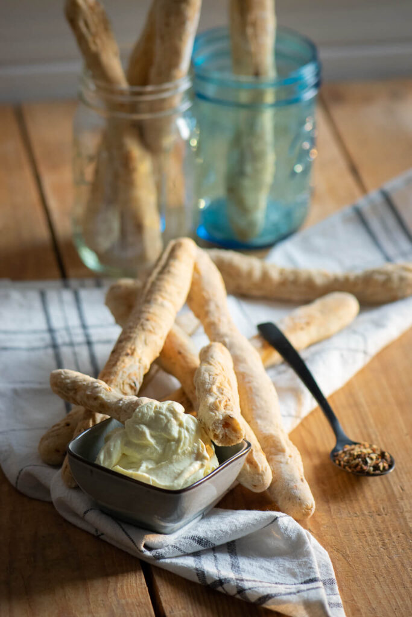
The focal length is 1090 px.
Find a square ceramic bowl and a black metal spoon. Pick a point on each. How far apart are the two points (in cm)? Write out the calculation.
Square ceramic bowl: at (143, 493), depth ≈ 54.6 cm
Black metal spoon: at (315, 391), depth ≈ 67.3 cm
Difference in the image plane ≈ 10.7 cm
Depth difference = 67.3 - 54.6 = 12.7 cm
Total distance = √(difference in the image plane² + depth difference²) = √(10.7² + 12.7²) = 16.6 cm
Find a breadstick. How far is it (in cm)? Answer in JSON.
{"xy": [252, 389], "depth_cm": 63.0}
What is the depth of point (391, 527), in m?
0.606
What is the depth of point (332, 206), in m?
0.905
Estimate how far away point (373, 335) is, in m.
0.731
